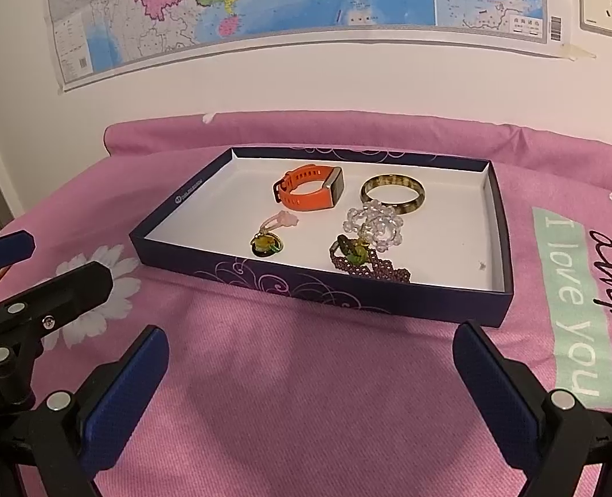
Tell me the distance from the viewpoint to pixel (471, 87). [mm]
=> 353 mm, roughly.
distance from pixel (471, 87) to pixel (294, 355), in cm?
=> About 35.6 cm, straight-line.
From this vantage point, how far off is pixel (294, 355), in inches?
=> Estimated at 8.2 in.
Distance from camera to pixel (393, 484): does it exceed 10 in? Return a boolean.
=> false
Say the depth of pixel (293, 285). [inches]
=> It's roughly 9.3 in from the lens.
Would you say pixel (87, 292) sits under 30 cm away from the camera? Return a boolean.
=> true
